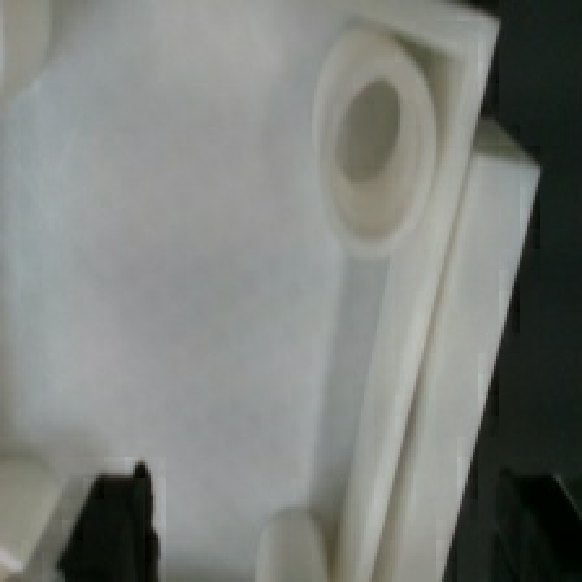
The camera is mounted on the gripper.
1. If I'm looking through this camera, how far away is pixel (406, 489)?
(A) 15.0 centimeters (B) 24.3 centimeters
(A) 15.0 centimeters
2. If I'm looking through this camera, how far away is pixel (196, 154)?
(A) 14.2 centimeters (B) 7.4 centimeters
(A) 14.2 centimeters
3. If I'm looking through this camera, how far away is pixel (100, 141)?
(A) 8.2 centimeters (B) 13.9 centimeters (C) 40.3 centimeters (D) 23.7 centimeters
(B) 13.9 centimeters
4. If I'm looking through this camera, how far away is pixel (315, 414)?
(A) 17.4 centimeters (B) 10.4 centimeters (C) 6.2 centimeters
(A) 17.4 centimeters
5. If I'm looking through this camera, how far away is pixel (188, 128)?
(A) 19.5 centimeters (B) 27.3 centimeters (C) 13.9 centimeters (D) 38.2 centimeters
(C) 13.9 centimeters
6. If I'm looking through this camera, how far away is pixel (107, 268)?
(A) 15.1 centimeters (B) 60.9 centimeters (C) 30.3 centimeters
(A) 15.1 centimeters
